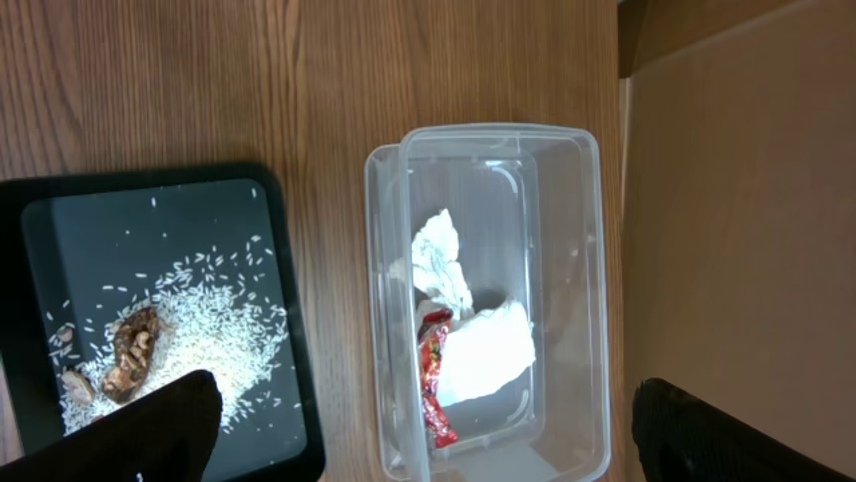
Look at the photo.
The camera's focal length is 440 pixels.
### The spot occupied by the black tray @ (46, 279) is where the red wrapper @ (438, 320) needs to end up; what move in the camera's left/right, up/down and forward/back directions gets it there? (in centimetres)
28.4 cm left, 4.1 cm up, 6.8 cm back

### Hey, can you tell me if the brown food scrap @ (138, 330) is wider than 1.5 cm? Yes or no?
yes

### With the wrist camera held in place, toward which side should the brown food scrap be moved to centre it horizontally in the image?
right

